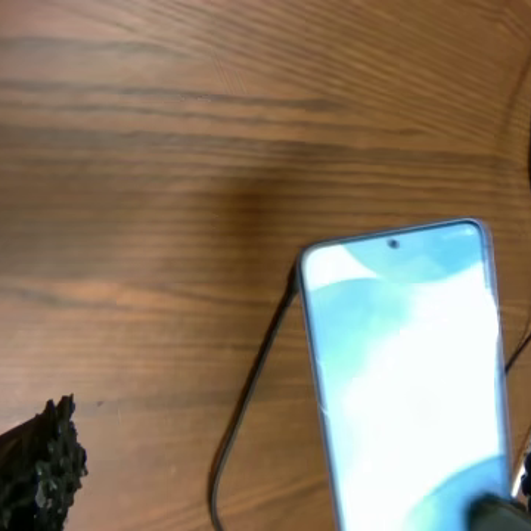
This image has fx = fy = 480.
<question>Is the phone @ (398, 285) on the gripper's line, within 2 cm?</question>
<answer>no</answer>
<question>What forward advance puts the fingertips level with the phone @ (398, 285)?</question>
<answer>3.5 in</answer>
